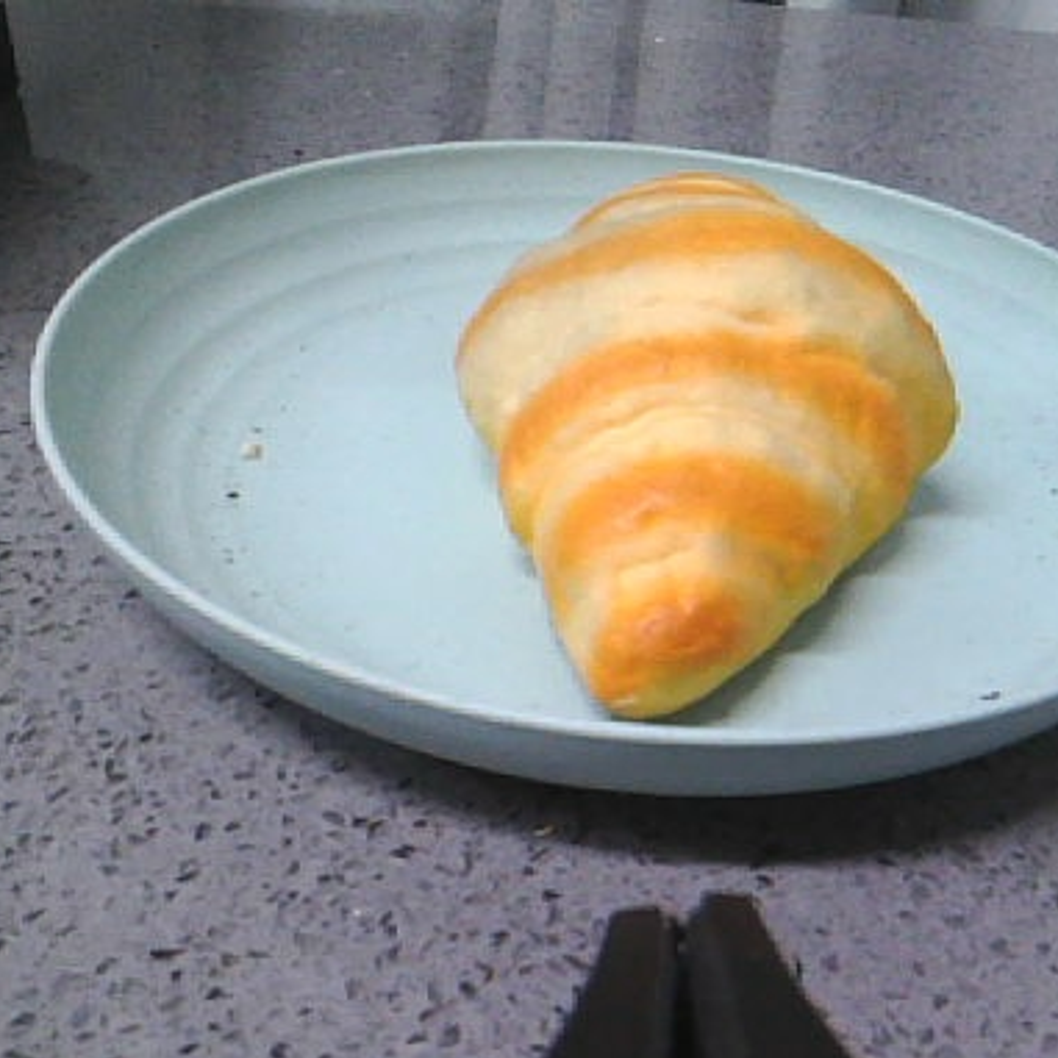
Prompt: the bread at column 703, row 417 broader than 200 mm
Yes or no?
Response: No.

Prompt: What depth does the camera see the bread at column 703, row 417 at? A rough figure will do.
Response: Around 20 cm.

